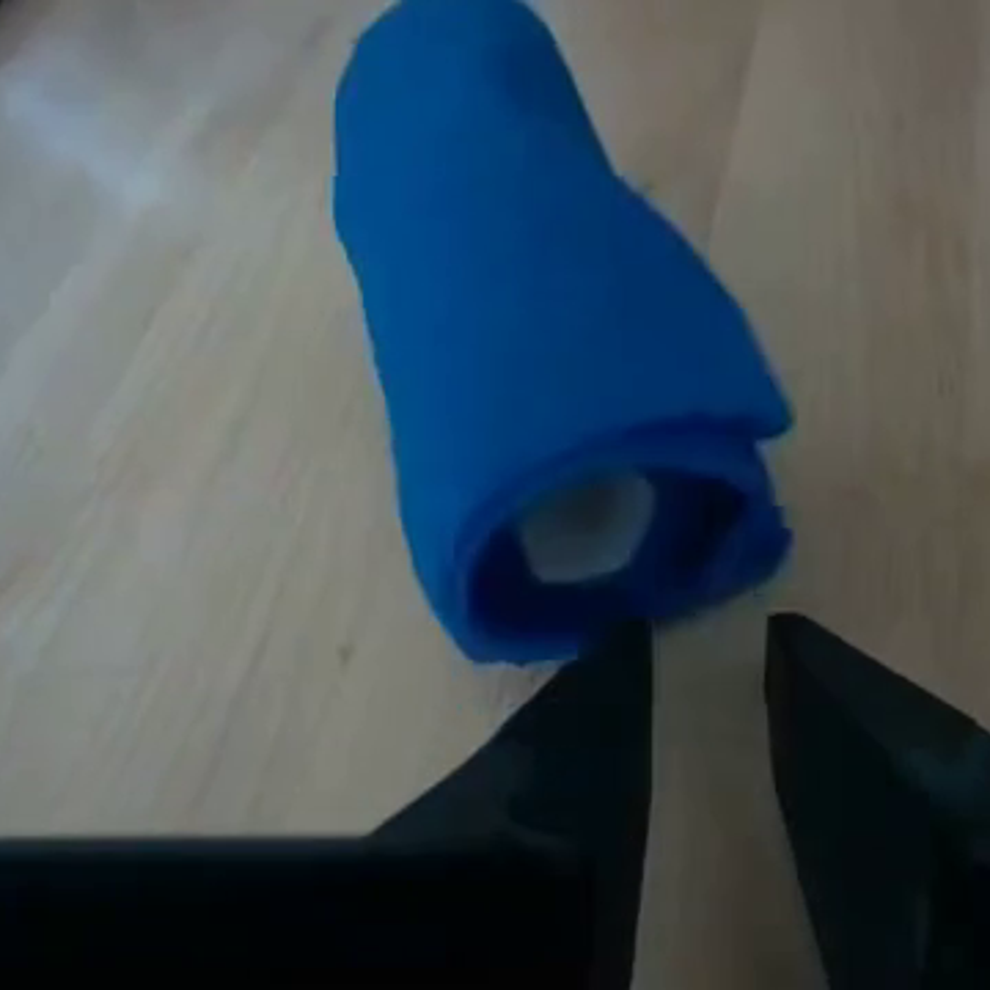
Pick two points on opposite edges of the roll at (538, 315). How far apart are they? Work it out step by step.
True size ≈ 4.5 cm
Edge pixels: (375, 352), (714, 277)
Size in the image = sqrt((714 - 375)^2 + (352 - 277)^2) = 347 px
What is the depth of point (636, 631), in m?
0.099
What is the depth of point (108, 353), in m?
0.199
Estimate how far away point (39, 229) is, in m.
0.241
